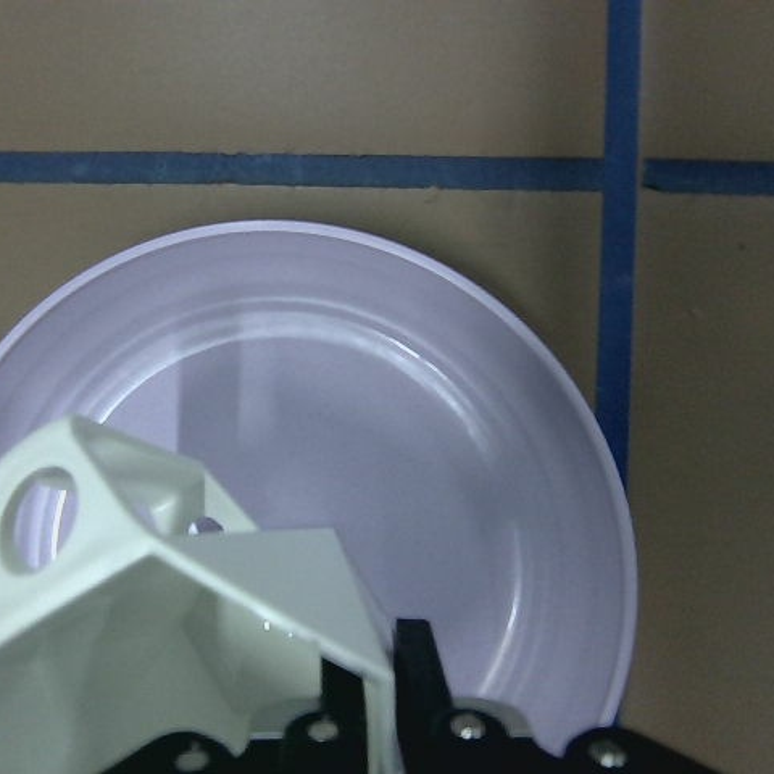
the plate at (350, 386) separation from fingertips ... 9 centimeters
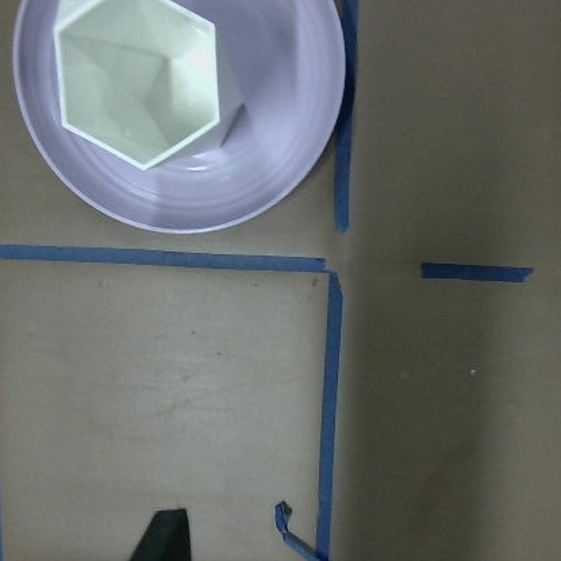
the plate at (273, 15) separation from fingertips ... 32 centimeters
